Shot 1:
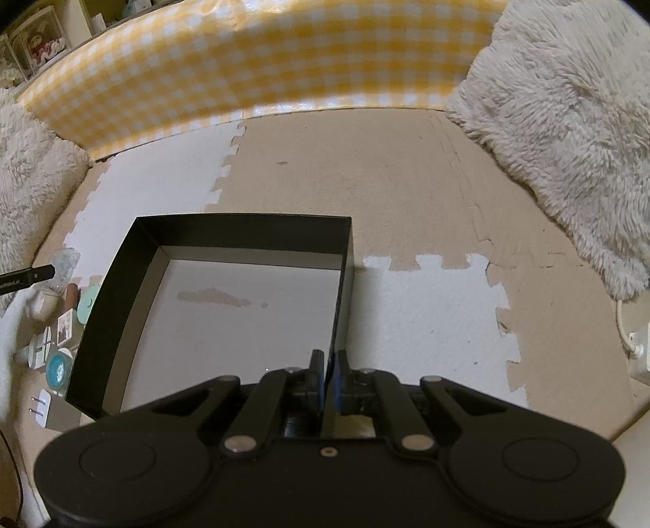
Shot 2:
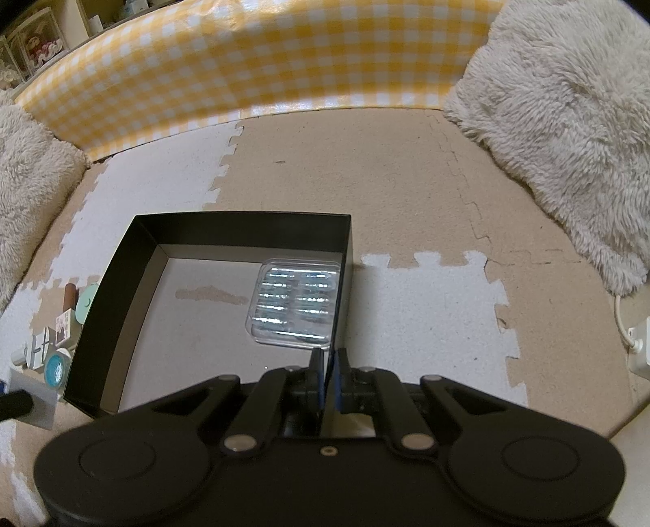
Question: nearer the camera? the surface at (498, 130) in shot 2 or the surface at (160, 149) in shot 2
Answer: surface at (498, 130) in shot 2

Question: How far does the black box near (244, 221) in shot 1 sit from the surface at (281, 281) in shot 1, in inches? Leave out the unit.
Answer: 2.4

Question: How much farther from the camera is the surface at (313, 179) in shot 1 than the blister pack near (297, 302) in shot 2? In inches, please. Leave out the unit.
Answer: 3.4

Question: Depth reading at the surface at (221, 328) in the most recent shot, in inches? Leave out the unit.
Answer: 9.4

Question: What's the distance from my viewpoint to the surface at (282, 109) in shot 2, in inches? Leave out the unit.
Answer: 16.3

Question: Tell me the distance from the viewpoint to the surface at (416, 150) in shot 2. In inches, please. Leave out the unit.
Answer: 13.6

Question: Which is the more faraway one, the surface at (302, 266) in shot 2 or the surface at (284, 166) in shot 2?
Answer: surface at (284, 166) in shot 2

